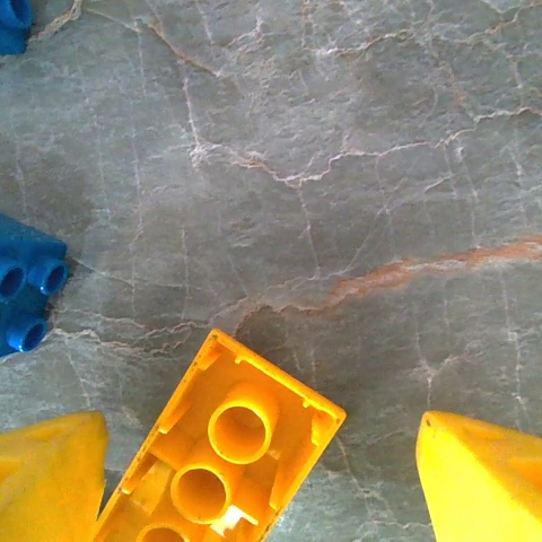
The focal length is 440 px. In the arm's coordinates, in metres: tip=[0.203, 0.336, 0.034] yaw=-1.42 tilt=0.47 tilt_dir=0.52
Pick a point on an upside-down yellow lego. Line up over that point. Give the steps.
Upside-down yellow lego: pixel (224, 452)
Going straight down, the gripper lands at: (266, 427)
Error right in the picture ≈ -0.009 m
Error up in the picture ≈ -0.005 m
Picture right, in the arm's axes = (cos(yaw), sin(yaw)) = (cos(-1.42), sin(-1.42)) = (0.150, -0.989)
Picture up, in the arm's axes = (-sin(yaw), cos(yaw)) = (0.989, 0.150)
Move = error right * picture right + error up * picture up = -0.009 * (0.150, -0.989) + (-0.005) * (0.989, 0.150) = (-0.006, 0.008) m
New position = tip + move = (0.203, 0.336) + (-0.006, 0.008) = (0.197, 0.344) m
Length of the move = sqrt((-0.006)^2 + 0.008^2) = 0.010 m
Lined up to begin with (within 0.02 m)? 0.010 < 0.02, so yes
